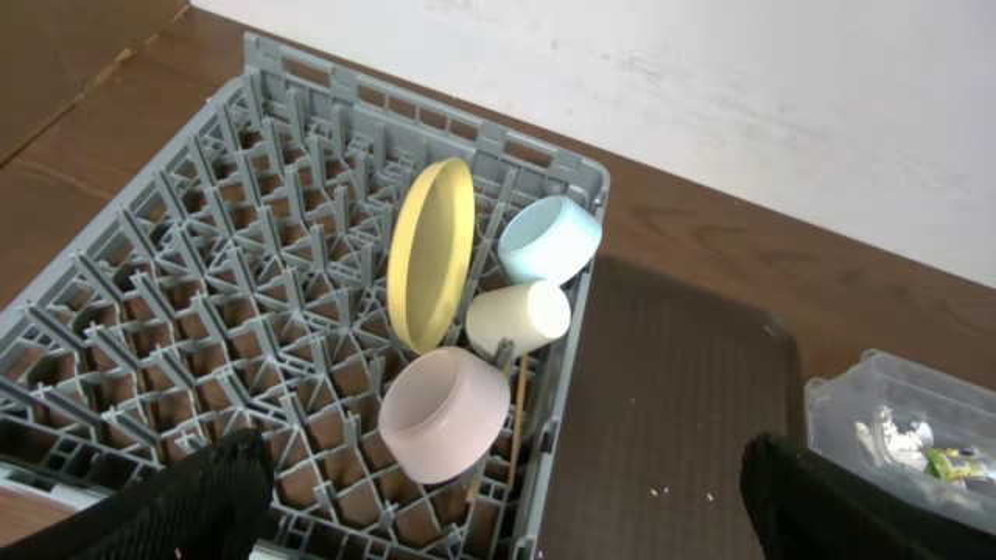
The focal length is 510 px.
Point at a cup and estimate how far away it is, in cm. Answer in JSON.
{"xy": [444, 409], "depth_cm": 39.4}
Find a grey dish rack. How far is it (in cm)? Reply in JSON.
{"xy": [198, 327], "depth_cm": 50.1}
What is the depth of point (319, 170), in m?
0.616
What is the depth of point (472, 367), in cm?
41.7
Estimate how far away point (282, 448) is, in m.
0.459
